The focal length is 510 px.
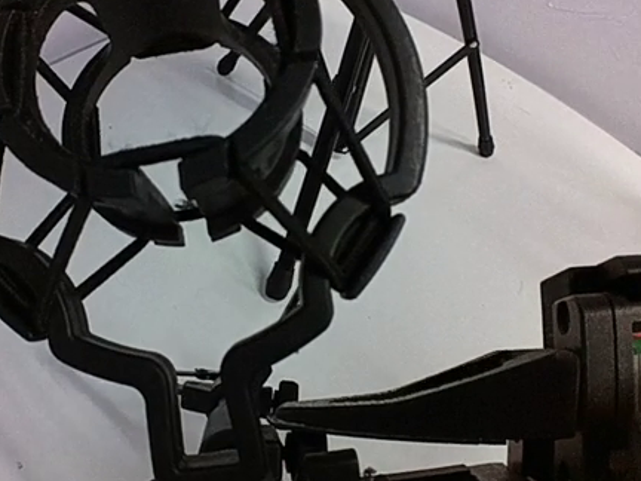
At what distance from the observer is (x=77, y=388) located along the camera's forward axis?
304 mm

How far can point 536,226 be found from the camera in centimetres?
49.1

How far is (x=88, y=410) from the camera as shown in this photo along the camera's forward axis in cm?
29.6

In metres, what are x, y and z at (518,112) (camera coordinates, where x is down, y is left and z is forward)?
(-0.169, -0.266, 0.626)

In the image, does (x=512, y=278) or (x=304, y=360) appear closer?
(x=304, y=360)

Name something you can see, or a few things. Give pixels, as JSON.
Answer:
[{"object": "ring", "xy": [178, 118]}]

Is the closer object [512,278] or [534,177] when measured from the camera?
[512,278]

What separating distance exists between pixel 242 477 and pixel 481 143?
1.672 ft

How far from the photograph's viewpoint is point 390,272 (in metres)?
0.417

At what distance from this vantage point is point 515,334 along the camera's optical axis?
0.401 metres

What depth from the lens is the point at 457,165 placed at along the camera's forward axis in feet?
1.721

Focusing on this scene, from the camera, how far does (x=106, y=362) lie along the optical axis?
0.102 meters

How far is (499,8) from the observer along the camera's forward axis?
69.4cm

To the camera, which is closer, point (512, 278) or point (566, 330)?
point (566, 330)

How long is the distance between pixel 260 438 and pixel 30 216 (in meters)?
0.378

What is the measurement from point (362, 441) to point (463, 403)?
229 millimetres

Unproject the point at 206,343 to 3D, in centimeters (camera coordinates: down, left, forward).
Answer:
(7.3, 7.9, 34.6)

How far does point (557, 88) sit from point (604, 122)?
9.2 cm
